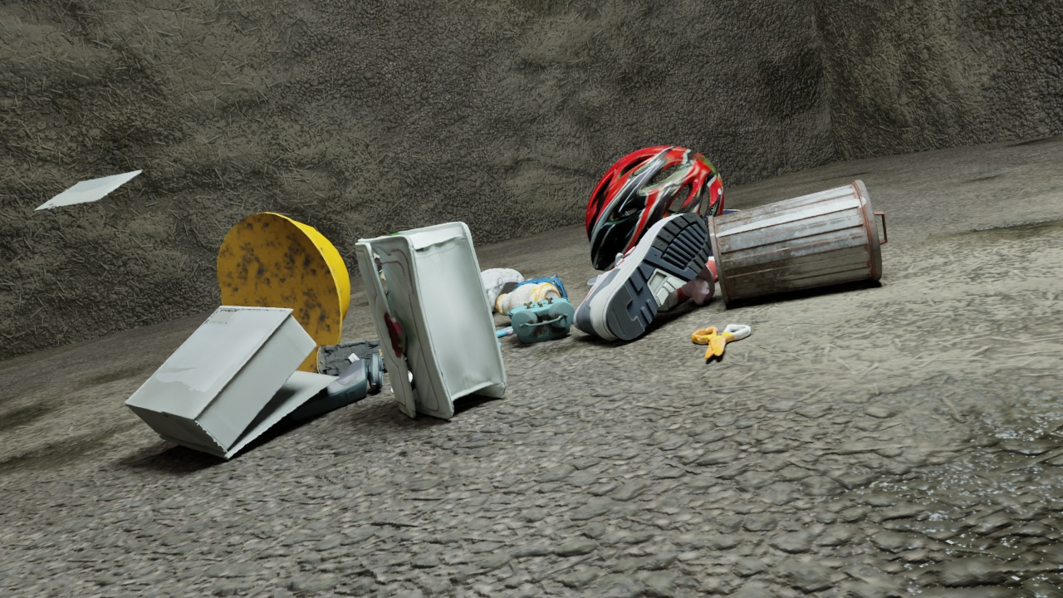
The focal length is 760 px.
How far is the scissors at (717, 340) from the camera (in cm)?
82.8
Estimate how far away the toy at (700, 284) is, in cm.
108.7
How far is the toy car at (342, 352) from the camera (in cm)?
109.1
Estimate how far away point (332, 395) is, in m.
0.916
